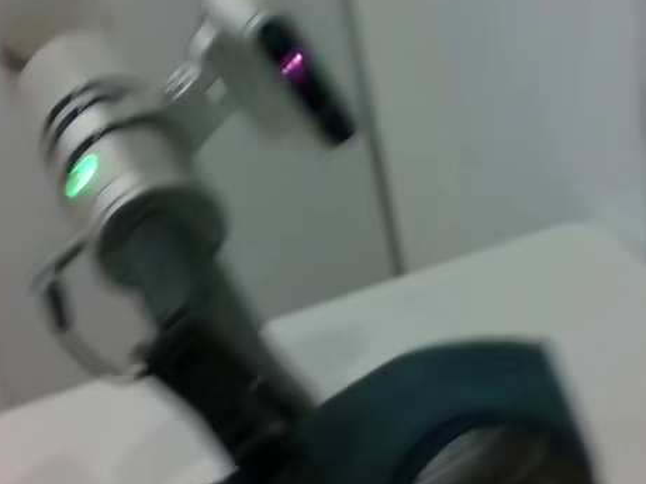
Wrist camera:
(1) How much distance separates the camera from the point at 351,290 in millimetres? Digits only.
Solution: 1493
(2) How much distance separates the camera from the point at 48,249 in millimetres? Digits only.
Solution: 1395
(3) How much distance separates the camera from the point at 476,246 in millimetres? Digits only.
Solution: 1015
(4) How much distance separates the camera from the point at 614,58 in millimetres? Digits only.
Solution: 607
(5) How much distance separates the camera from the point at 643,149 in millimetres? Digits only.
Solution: 612
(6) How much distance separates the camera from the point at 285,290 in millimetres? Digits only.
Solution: 1481
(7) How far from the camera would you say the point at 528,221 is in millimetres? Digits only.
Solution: 849
